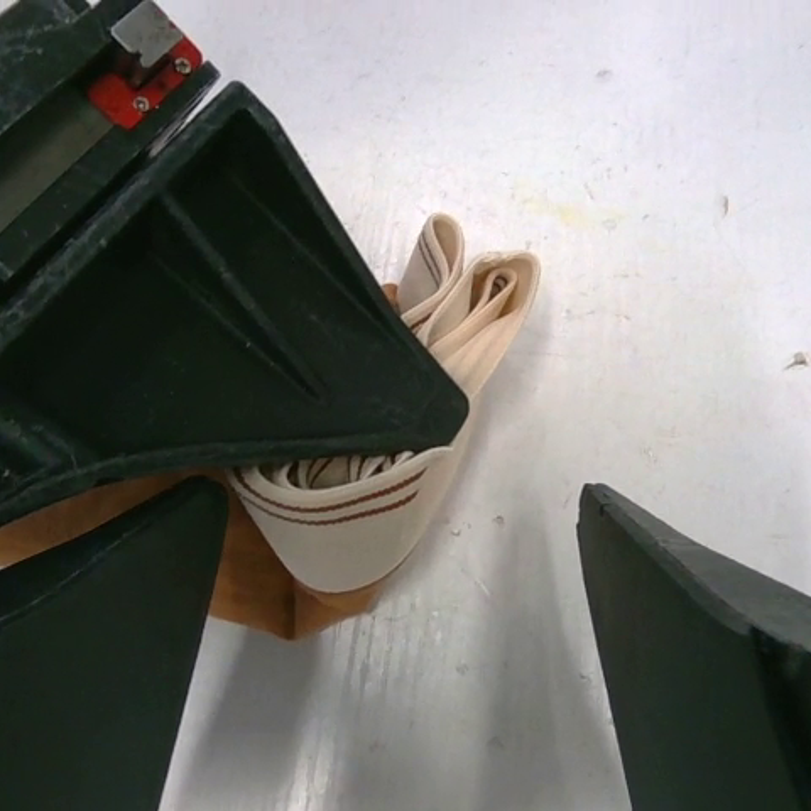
How far left or right should I steer the arm to line up with the fabric at <328, 519> in inches?
-> left by 0.5 inches
How far back from the lens is the fabric at <328, 519>?
(A) 5.5 inches (B) 11.9 inches (C) 2.5 inches (D) 25.7 inches
-> (A)
